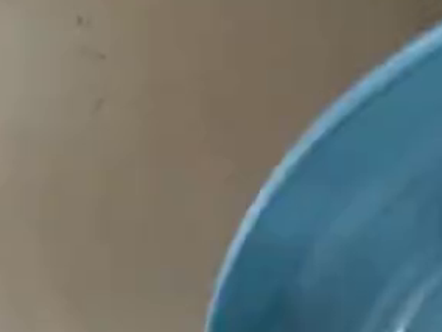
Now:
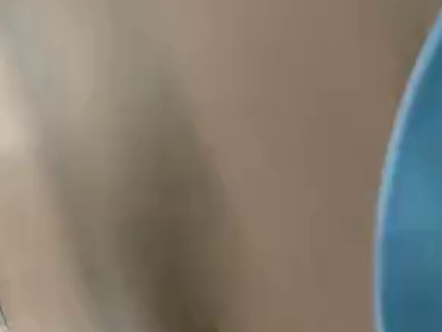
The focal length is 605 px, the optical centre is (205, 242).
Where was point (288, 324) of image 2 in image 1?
out of view
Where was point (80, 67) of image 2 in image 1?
out of view
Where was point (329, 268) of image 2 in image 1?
out of view
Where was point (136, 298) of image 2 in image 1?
out of view
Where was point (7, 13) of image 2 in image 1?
out of view
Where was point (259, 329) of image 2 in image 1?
out of view
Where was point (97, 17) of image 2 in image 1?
out of view
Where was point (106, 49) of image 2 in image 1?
out of view
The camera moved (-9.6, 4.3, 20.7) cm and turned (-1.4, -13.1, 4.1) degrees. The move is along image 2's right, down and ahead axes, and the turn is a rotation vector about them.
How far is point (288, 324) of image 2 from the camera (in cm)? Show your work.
Match in image 1: out of view, so can't triangulate
Estimated depth: about 22.1 cm
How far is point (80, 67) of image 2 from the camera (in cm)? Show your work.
Match in image 1: out of view, so can't triangulate
Estimated depth: about 33.9 cm
